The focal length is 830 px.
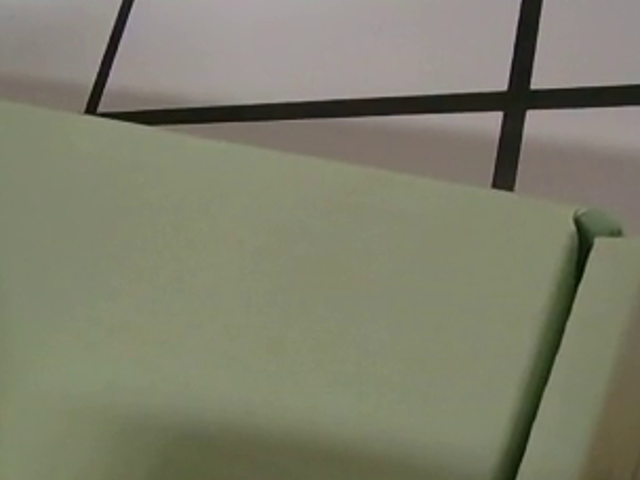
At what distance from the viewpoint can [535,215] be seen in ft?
0.302

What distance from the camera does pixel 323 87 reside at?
160 millimetres

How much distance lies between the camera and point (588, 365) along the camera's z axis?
8.5cm

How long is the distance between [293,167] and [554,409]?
46mm

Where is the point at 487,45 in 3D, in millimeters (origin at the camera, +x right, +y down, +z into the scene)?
(30, -35, 146)

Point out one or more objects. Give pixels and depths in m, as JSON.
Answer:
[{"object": "box panel", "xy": [167, 329], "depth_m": 0.107}]

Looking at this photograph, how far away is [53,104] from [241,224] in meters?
0.108

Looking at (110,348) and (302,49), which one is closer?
(110,348)

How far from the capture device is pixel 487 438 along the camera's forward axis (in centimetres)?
8.5

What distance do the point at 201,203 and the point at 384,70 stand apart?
2.26 inches

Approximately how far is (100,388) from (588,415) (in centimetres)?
6.1

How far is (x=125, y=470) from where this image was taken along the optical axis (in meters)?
0.102

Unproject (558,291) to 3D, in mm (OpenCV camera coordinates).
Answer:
(26, 6, 88)

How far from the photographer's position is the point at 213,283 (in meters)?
0.106

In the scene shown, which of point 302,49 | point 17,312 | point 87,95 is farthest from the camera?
point 87,95

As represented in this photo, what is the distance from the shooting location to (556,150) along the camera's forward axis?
0.434 feet

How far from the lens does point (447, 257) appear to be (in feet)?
0.309

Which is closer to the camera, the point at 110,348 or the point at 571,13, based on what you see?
the point at 110,348
